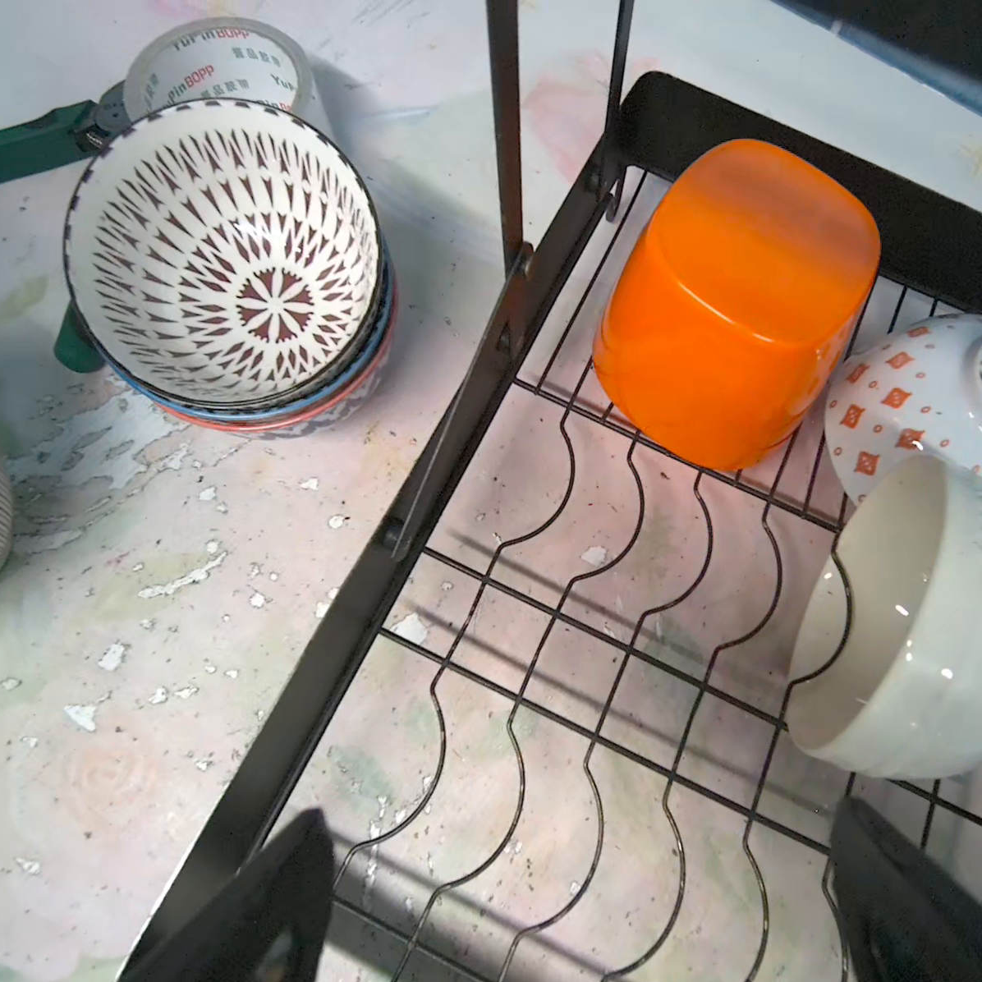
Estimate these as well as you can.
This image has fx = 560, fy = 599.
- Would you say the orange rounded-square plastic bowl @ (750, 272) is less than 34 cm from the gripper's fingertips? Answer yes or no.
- Yes
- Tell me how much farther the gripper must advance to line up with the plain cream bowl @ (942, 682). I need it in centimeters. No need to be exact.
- 6 cm
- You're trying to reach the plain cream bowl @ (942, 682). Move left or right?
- Right
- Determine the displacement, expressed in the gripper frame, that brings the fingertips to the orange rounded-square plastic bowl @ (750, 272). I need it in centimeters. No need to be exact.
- 7 cm right / 7 cm up / 16 cm forward
